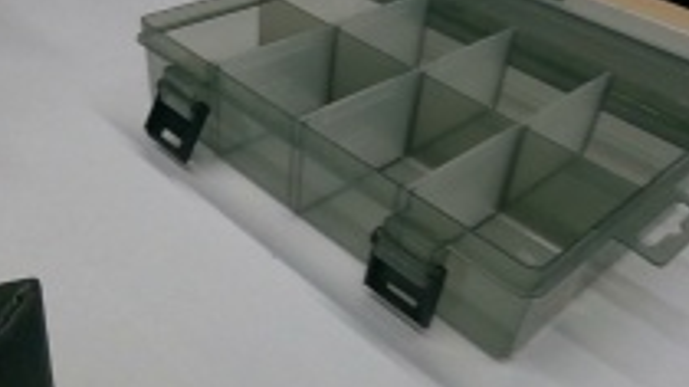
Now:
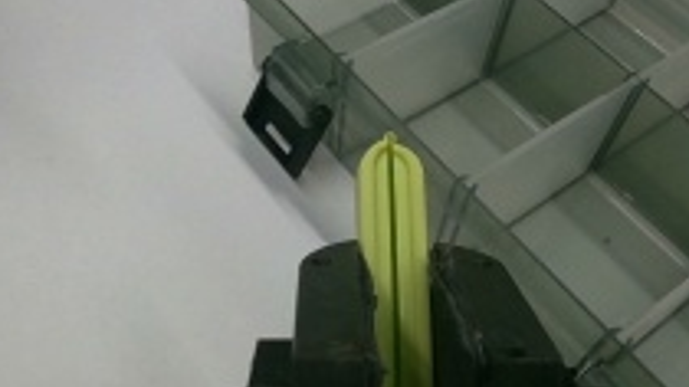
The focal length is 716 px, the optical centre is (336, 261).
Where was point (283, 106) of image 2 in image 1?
[173, 110]
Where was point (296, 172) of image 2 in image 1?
[185, 158]
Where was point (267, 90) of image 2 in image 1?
[161, 102]
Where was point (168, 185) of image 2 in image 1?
[86, 176]
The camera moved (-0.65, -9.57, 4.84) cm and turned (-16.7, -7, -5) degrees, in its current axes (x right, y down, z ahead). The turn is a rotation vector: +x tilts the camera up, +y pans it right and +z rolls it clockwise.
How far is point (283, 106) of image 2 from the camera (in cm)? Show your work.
Same point in image 1: (173, 110)
Lens distortion: small
Corrected for the turn = (173, 110) rotated by (16.7, 7, 5) degrees = (275, -135)
Shift in y = -135 − 106 = -241 px
Pixels from centre = -135 − 261 = -396 px
Depth = (focal length × move down − pixels from centre × move ahead) / shift = (716 × (-9.57) − (-396) × 4.84) / (-241) = (-6852.12 − (-1916.64)) / (-241) = -4935.48 / (-241) = 20.5 cm
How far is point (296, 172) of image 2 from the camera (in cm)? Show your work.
Same point in image 1: (185, 158)
Lens distortion: small
Corrected for the turn = (185, 158) rotated by (16.7, 7, 5) degrees = (285, -77)
Shift in y = -77 − 172 = -249 px
Pixels from centre = -77 − 261 = -338 px
Depth = (focal length × move down − pixels from centre × move ahead) / shift = (716 × (-9.57) − (-338) × 4.84) / (-249) = (-6852.12 − (-1635.92)) / (-249) = -5216.2 / (-249) = 20.9 cm
